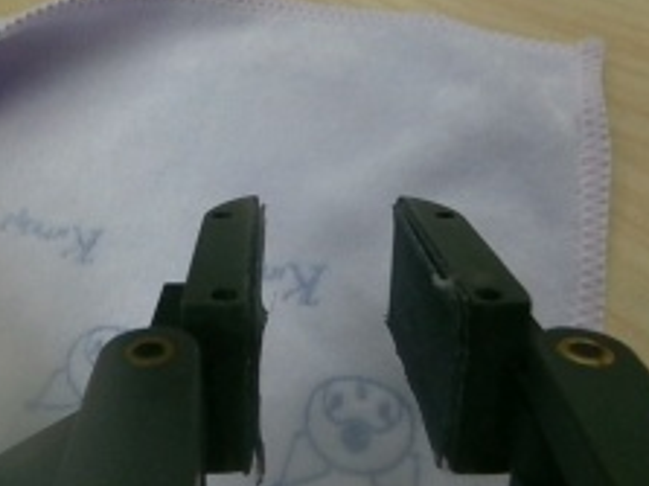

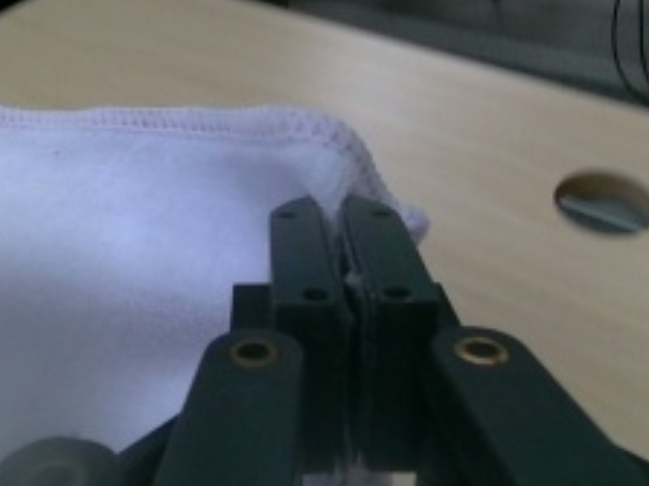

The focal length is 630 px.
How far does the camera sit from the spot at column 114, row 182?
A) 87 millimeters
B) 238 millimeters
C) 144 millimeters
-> C
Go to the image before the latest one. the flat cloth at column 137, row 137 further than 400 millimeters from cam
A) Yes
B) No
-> B
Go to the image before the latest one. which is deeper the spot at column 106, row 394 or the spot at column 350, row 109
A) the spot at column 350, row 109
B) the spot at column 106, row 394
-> A
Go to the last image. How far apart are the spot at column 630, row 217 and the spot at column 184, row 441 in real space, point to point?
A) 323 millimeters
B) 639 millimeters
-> A
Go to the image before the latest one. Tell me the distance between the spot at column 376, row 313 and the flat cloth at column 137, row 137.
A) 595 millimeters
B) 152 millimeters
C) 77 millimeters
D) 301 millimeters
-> C
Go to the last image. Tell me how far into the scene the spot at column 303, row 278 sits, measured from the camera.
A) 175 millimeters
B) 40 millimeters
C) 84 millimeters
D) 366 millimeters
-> C
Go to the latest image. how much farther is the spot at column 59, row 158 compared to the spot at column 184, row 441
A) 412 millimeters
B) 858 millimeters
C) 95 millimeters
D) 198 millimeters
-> C
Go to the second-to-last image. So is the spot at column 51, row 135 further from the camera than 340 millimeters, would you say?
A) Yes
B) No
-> B
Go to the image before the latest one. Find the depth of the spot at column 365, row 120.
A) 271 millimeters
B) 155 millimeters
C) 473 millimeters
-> B
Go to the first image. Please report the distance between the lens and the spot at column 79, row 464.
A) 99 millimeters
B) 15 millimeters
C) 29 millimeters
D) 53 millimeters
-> D
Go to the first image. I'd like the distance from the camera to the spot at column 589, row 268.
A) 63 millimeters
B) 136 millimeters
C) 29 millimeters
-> B
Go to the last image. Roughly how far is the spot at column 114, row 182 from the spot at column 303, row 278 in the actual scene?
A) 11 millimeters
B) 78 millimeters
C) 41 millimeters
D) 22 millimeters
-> B
